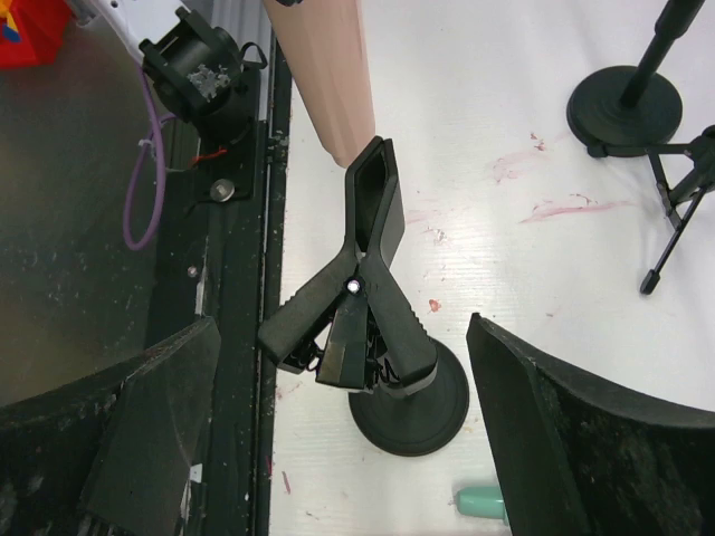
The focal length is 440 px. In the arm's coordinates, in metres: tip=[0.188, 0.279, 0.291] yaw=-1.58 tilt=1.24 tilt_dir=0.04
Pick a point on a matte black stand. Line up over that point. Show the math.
Matte black stand: at (353, 363)
Spot straight below the gripper: (342, 328)
Gap right in the picture ≈ 0.007 m
Gap up in the picture ≈ -0.016 m
Picture right, in the arm's axes = (cos(yaw), sin(yaw)) = (cos(-1.58), sin(-1.58)) = (-0.009, -1.000)
Picture up, in the arm's axes = (-sin(yaw), cos(yaw)) = (1.000, -0.009)
Move = gap right × picture right + gap up × picture up = 0.007 × (-0.009, -1.000) + (-0.016) × (1.000, -0.009) = (-0.016, -0.007) m
Goal = tip + move = (0.188, 0.279) + (-0.016, -0.007) = (0.172, 0.272) m
Distance to move = √((-0.016)² + (-0.007)²) = 0.017 m
Lined up before the move (within 0.02 m)? 0.017 < 0.02, so yes
